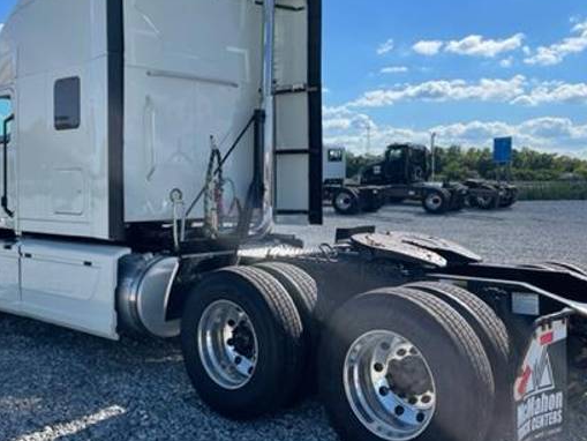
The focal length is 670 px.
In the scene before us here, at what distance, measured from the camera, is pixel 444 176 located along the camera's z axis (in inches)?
2327

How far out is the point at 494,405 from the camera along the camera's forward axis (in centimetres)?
354

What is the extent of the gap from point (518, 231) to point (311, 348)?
1584cm

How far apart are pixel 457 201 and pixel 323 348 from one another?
23387 millimetres

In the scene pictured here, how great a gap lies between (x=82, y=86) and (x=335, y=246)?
2.63 meters

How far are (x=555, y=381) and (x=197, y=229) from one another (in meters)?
3.60

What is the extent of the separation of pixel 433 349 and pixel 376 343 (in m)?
0.47

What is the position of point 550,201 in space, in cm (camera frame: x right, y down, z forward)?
(1369, -105, 3655)

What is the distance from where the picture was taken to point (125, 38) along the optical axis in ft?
18.6

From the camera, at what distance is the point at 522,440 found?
3538 millimetres

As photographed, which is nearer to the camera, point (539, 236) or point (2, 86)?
point (2, 86)

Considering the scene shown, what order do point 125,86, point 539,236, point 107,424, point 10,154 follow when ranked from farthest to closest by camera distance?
point 539,236
point 10,154
point 125,86
point 107,424

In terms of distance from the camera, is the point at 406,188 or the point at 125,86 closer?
the point at 125,86

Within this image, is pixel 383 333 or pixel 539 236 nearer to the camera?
pixel 383 333

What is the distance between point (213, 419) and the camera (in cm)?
459

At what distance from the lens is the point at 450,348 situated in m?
3.52

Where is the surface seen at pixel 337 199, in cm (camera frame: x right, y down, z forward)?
(172, -86, 2666)

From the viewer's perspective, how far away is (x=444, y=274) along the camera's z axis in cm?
487

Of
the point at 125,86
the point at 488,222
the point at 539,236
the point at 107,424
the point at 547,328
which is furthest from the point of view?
the point at 488,222

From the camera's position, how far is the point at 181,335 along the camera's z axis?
16.2ft

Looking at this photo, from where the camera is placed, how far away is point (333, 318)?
4.08 m

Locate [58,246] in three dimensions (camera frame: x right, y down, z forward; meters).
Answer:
(-2.20, 0.24, 6.15)

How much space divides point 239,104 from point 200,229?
1.34m
